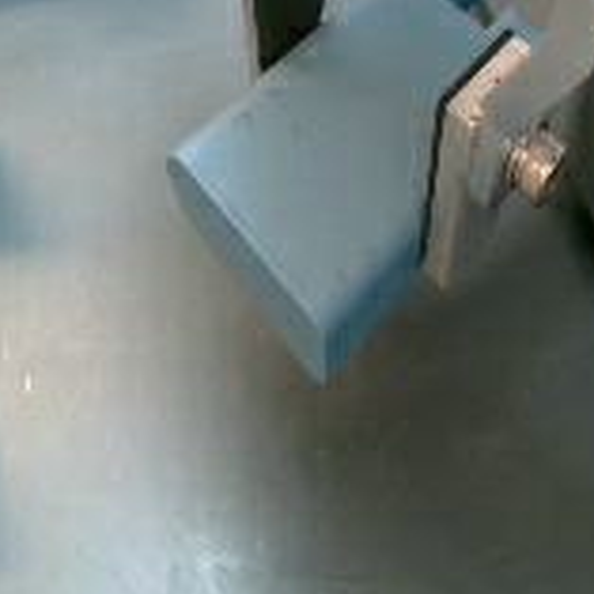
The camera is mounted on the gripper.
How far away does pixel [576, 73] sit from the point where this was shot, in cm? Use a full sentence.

Measured from the camera, pixel [576, 73] is 10.2 centimetres away.

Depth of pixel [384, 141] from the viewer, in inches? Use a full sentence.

Pixel [384, 141] is at a depth of 5.5 inches.

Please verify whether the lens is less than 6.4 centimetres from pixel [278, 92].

no

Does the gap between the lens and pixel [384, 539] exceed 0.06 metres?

yes

